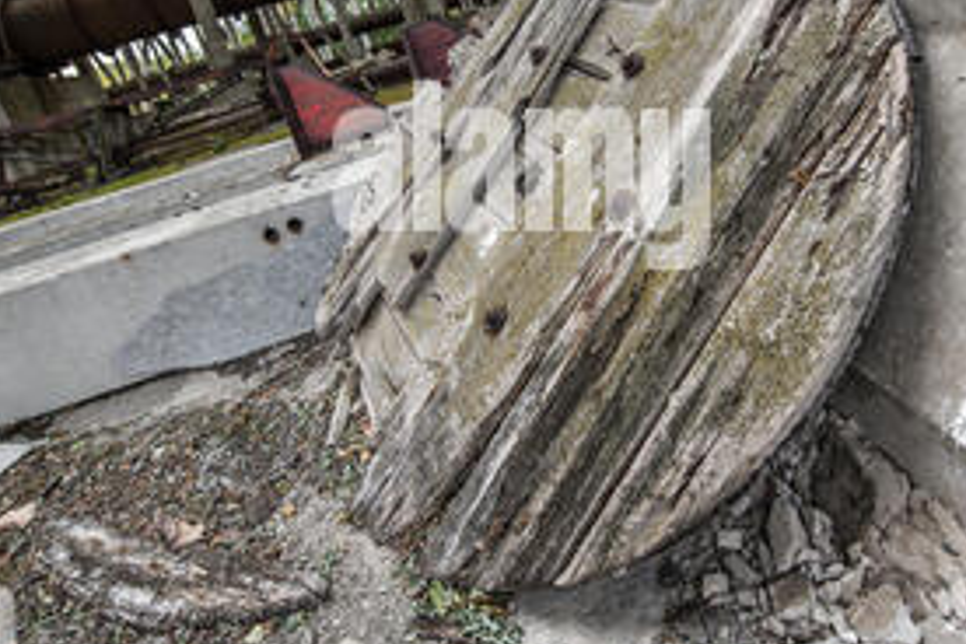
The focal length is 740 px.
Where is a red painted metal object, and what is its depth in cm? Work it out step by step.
Pixel: (323, 110)
Edge pixels: (267, 78), (376, 131)
Span in the image = sqrt((376 - 267)^2 + (131 - 78)^2) = 121 px
Actual span ≈ 40.0 cm
Distance = focal length * actual span / span in the image = 740 * 40.0 / 121 = 244.6 cm
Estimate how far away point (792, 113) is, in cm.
98.0
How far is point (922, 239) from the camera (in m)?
1.005
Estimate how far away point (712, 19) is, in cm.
111.6
